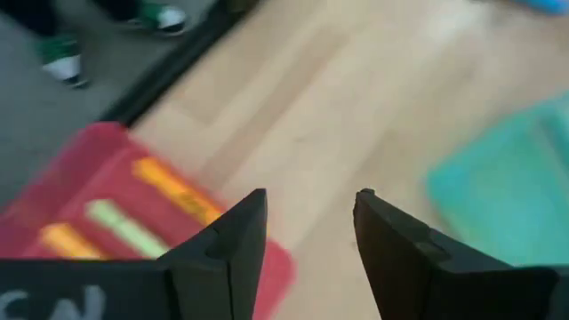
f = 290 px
Q1. Would moving the gripper 5 cm in its pointing direction leave it still before the pale yellow-green marker at (x=105, y=213)? Reply YES or NO.
A1. YES

Q2. Would moving the gripper 20 cm in its pointing direction leave it still before the yellow marker at (x=62, y=239)? Reply YES or NO.
A2. NO

Q3. Quick one: lateral offset from the jaws to the pale yellow-green marker at (x=105, y=213), in centimeters? Number only. Use signs: + is left.
A3. 15.8

Q4. what's the side-to-side gap from the fingers to the yellow marker at (x=62, y=239)
(in centimeters) Number only. Use signs: + is left.
A4. 19.3

